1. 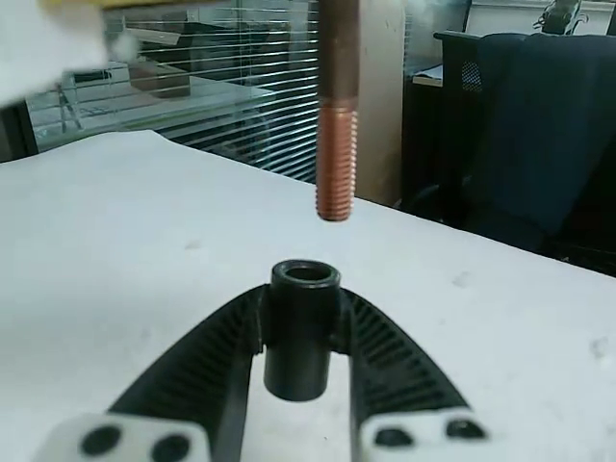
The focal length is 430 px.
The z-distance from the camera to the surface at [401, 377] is 87 mm.
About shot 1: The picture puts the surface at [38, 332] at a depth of 303 mm.
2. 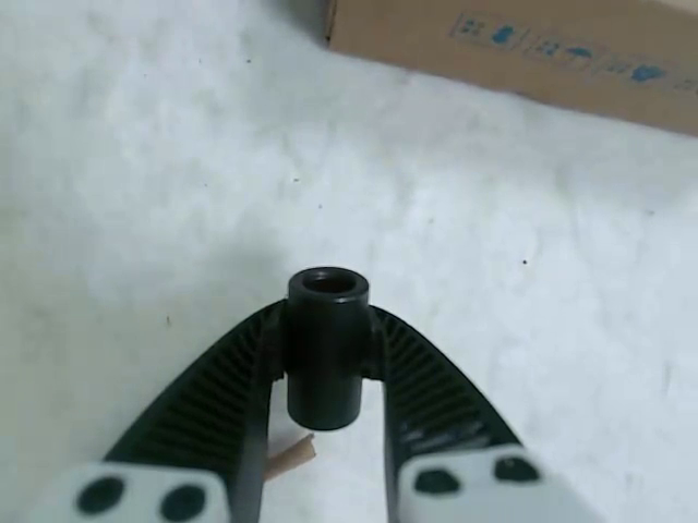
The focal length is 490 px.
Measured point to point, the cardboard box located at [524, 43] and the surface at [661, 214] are 77 mm apart.
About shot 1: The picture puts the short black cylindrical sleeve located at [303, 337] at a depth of 109 mm.
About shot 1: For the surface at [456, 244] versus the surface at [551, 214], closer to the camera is the surface at [456, 244].
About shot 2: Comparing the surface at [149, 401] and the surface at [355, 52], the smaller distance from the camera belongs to the surface at [149, 401].
